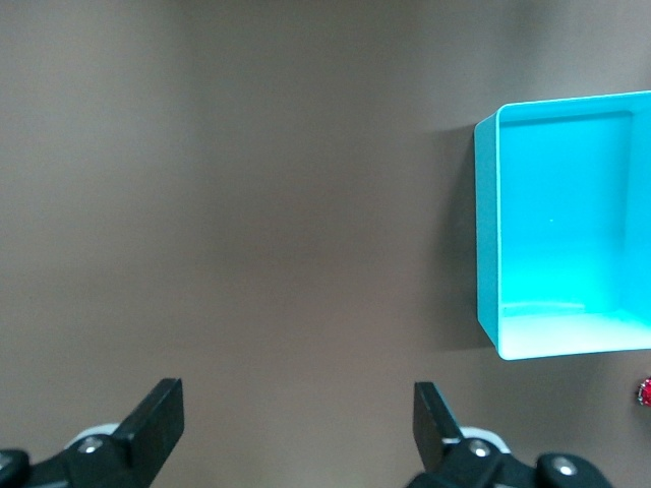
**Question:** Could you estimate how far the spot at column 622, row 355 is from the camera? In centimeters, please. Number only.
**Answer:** 62.2

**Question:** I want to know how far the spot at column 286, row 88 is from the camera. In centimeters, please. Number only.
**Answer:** 54.1

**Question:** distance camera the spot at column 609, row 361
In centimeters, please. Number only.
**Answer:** 62.4

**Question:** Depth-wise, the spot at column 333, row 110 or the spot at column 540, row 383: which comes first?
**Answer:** spot at column 333, row 110

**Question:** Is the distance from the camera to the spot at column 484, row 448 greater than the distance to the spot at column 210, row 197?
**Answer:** No.

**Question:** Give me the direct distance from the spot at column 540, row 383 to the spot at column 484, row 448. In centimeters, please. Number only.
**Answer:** 63.3

